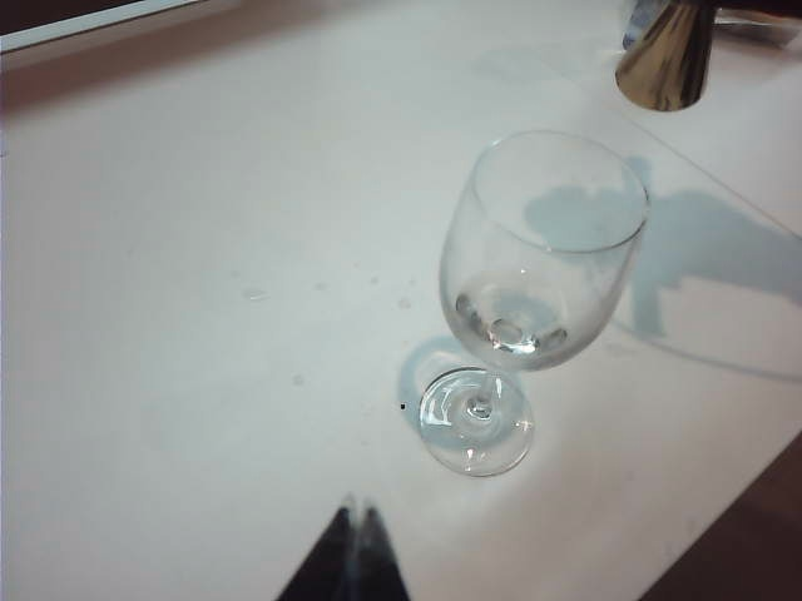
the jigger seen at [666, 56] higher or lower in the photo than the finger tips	Higher
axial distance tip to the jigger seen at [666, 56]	28 centimetres
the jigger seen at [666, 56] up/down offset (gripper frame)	Up 4 centimetres
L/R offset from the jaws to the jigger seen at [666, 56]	Right 15 centimetres
